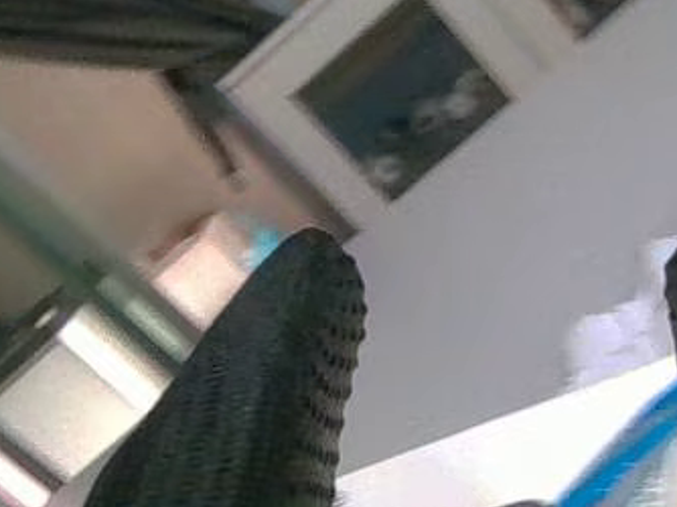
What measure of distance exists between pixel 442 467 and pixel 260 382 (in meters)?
0.199

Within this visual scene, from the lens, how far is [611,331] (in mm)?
284

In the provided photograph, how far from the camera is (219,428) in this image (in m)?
0.068

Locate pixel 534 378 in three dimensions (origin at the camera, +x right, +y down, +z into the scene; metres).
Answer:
(0.075, 0.048, 0.314)

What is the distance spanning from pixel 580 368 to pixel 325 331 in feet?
0.739

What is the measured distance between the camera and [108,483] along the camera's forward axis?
0.223 feet

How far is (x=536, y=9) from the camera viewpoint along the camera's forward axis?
1.056 meters

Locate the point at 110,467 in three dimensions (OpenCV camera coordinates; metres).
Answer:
(-0.018, 0.017, 0.070)

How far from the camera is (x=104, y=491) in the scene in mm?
67

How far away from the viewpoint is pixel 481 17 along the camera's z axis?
1062 millimetres

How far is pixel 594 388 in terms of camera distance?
23.3 cm

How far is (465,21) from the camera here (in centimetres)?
106.4

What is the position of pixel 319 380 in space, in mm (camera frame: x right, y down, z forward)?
(-2, 12, 80)

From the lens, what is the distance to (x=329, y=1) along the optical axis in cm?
106.3
